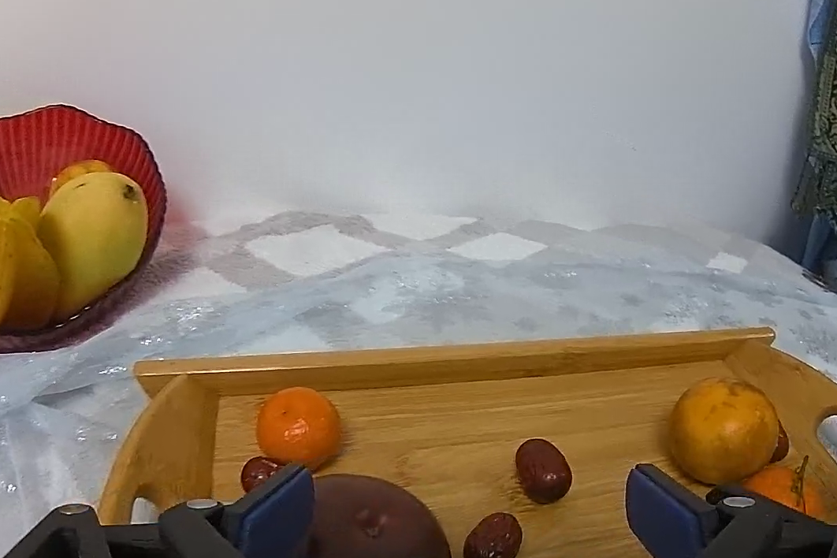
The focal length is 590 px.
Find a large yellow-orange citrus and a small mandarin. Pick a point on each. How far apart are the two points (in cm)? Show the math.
Large yellow-orange citrus: pixel (723, 429), depth ≈ 23.9 cm
Small mandarin: pixel (298, 425), depth ≈ 23.1 cm
Offset across the image ≈ 18.1 cm
Depth offset = 23.9 − 23.1 = 0.8 cm
Distance = √(offset across the image² + depth offset²) = √(18.1² + 0.8²) = 18.1 cm
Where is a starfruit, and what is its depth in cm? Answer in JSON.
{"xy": [5, 282], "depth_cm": 26.1}
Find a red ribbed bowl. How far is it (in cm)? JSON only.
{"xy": [28, 140], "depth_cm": 35.8}
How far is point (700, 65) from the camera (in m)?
0.56
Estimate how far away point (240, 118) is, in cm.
47.7
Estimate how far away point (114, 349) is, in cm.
27.6
